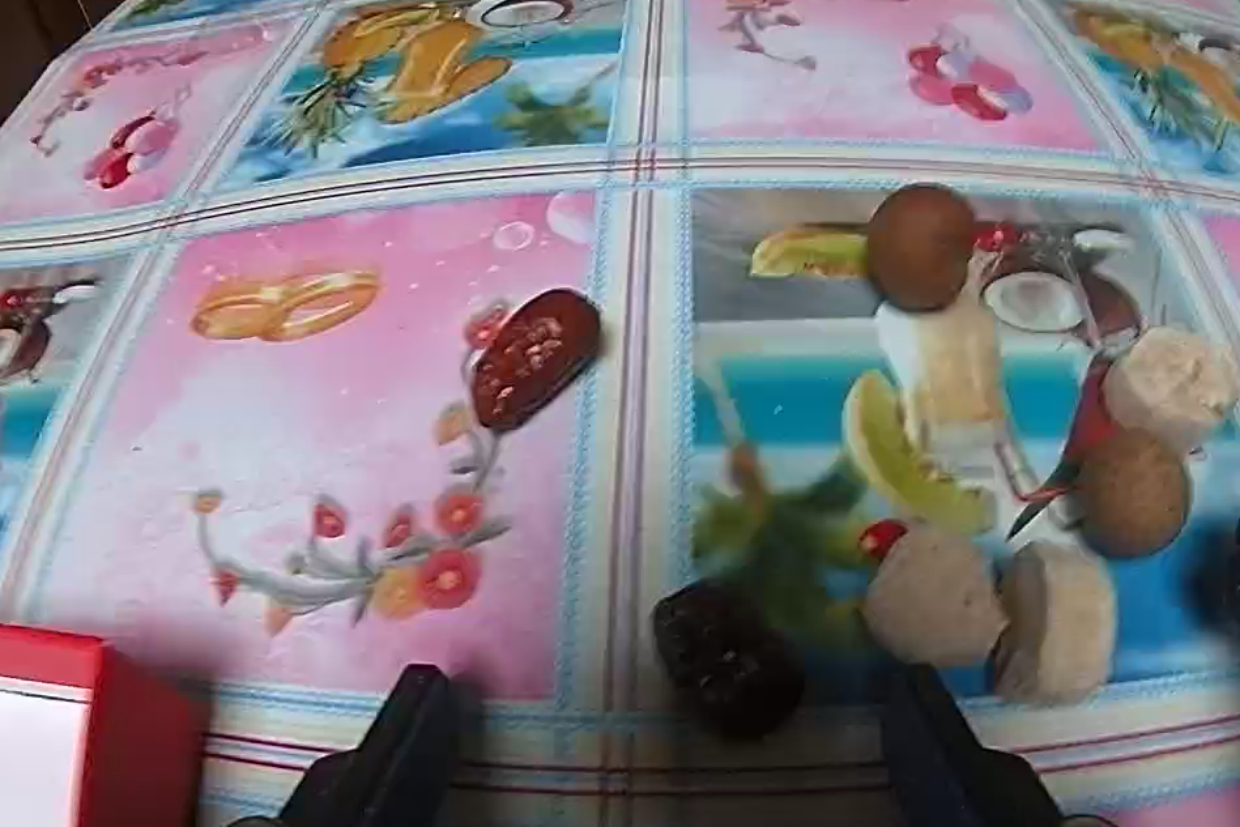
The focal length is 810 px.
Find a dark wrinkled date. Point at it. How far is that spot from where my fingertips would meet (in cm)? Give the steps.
Where the fingertips would meet: at (669, 677), depth ≈ 13.1 cm
Dark wrinkled date: at (545, 346), depth ≈ 15.1 cm
Forward = object depth - fingertip depth = 15.1 - 13.1 = 2.0 cm
Right of the fingertips ≈ -2.4 cm
Down from the fingertips ≈ -5.8 cm
Total distance = √(forward² + right² + down²) = √(2.0² + (-2.4)² + (-5.8)²) = 6.6 cm
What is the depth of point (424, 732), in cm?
10.1
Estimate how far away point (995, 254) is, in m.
0.18
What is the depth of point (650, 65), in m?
0.23
